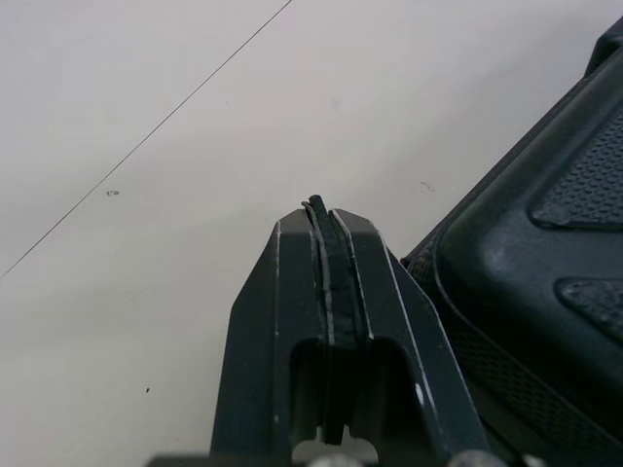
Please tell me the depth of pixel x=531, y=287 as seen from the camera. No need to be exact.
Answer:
7 cm
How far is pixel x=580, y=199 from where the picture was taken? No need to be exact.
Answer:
7 cm
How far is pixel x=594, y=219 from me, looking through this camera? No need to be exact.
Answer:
7 cm
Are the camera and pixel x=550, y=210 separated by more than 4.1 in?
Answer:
nope
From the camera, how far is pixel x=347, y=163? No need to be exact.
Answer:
14 cm
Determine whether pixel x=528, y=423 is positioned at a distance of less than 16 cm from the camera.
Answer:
yep
